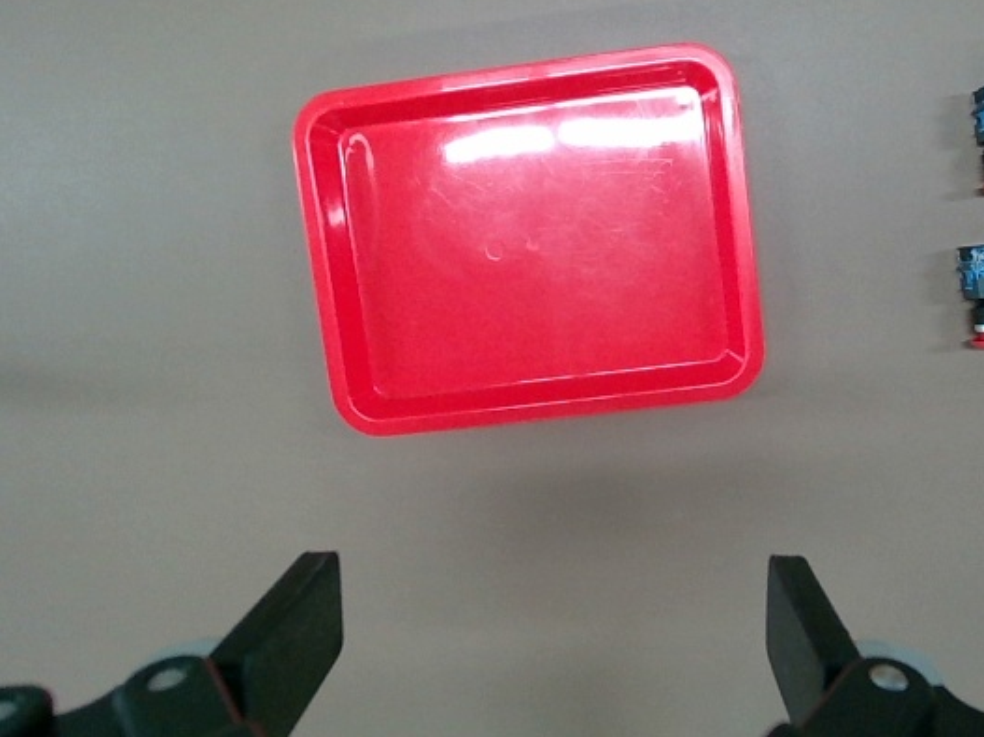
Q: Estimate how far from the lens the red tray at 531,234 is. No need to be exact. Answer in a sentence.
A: The red tray at 531,234 lies at roughly 57 cm from the camera.
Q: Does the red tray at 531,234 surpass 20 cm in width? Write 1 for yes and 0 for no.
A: 1
